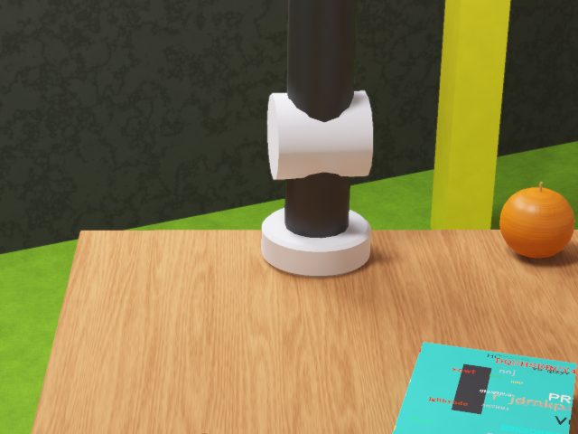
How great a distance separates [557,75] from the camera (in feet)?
13.722

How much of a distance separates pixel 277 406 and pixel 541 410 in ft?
0.723

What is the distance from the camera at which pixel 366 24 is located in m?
3.769

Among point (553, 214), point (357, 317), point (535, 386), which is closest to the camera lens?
point (535, 386)

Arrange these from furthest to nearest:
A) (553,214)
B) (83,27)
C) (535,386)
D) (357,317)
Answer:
(83,27), (553,214), (357,317), (535,386)

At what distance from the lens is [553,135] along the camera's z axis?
426.9cm

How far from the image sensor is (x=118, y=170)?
3569 mm

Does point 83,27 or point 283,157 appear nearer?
point 283,157

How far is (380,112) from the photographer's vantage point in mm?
3910

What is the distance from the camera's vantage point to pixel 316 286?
132.3cm

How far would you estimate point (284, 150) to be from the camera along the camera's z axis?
128.8cm

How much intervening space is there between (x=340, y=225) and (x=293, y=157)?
9.9cm

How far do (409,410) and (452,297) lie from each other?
0.870 feet

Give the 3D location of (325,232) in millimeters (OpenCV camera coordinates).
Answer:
(37, 16, 1343)

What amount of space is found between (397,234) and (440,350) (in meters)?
0.307

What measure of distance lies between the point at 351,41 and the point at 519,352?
0.336 metres

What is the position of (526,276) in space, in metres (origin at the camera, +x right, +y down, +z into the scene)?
(0.243, 0.060, 1.351)

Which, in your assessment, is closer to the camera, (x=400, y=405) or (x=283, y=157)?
(x=400, y=405)

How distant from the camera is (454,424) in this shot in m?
1.041

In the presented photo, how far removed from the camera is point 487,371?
3.660 ft

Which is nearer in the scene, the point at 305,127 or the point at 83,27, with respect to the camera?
the point at 305,127

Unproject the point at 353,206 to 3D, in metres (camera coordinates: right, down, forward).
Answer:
(0.187, -0.030, 3.819)

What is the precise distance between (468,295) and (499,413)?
0.876ft
